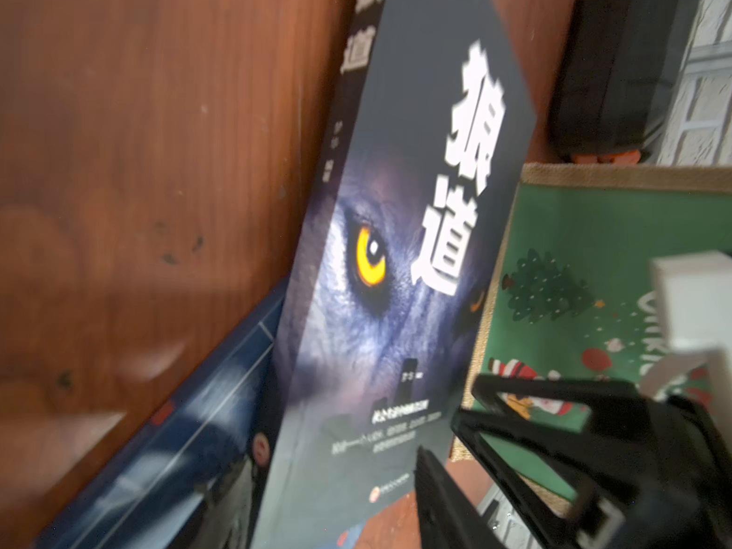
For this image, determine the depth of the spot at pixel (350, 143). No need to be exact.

Around 4 inches.

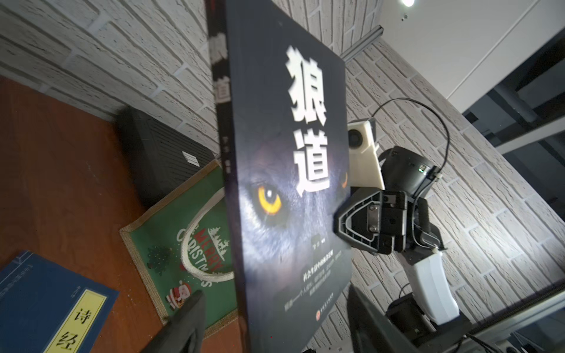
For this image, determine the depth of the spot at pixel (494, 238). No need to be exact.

Around 25 inches.

